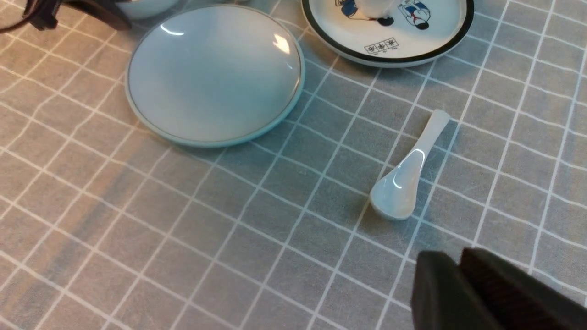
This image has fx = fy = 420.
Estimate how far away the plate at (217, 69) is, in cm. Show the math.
Actual size ≈ 17.9 cm
Opposite edges: (126, 94), (303, 59)
Size in the image = √((303 − 126)² + (94 − 59)²) = 180 px
Distance from the camera = focal length × actual size / size in the image = 420 × 17.9 / 180 = 41.8 cm
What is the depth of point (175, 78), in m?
0.433
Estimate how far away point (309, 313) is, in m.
0.338
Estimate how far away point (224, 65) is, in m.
0.442
